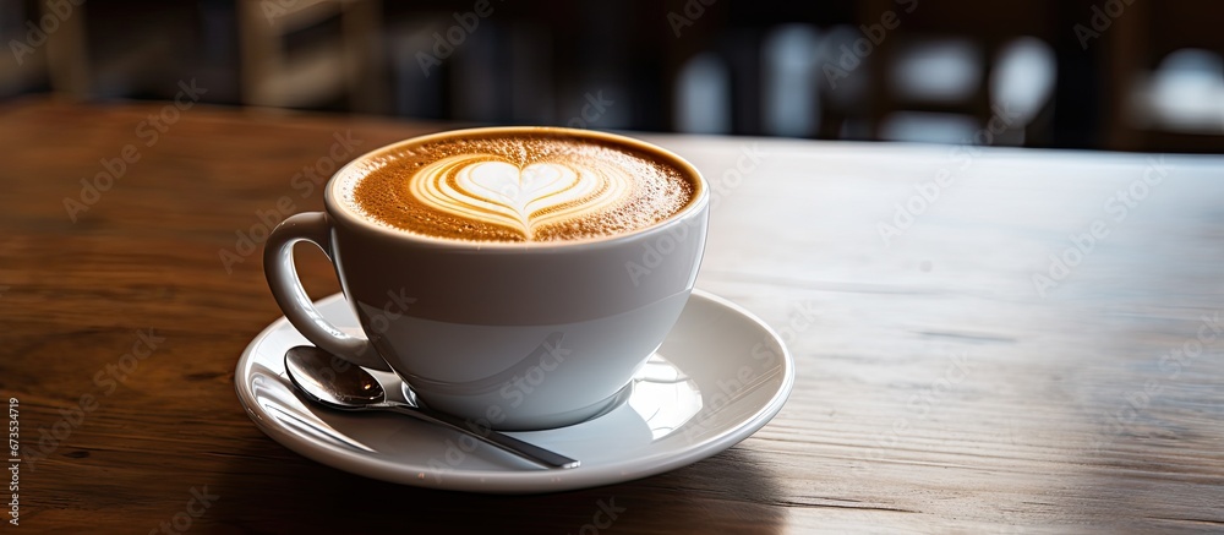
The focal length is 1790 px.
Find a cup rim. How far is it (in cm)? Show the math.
Position in the image: (522, 247)
Edges: (323, 196), (705, 189)
Apparent size = sqrt((705 - 323)^2 + (196 - 189)^2) = 382 px
Real size ≈ 10.8 cm
Depth = focal length * real size / apparent size = 1790 * 10.8 / 382 = 50.6 cm
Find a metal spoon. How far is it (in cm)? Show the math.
Position in the image: (373, 397)
Edges: (285, 362), (577, 465)
Apparent size = sqrt((577 - 285)^2 + (465 - 362)^2) = 310 px
Real size ≈ 9.0 cm
Depth = focal length * real size / apparent size = 1790 * 9.0 / 310 = 52.0 cm
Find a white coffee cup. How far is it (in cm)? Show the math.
Position in the image: (500, 304)
Edges: (276, 296), (683, 304)
Apparent size = sqrt((683 - 276)^2 + (304 - 296)^2) = 407 px
Real size ≈ 11.3 cm
Depth = focal length * real size / apparent size = 1790 * 11.3 / 407 = 49.7 cm
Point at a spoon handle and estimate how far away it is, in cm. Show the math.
Position in the image: (491, 437)
Edges: (388, 403), (577, 467)
Apparent size = sqrt((577 - 388)^2 + (467 - 403)^2) = 200 px
Real size ≈ 5.4 cm
Depth = focal length * real size / apparent size = 1790 * 5.4 / 200 = 48.3 cm
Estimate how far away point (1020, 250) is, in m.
0.667
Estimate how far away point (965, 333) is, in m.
0.587
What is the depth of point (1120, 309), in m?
0.608
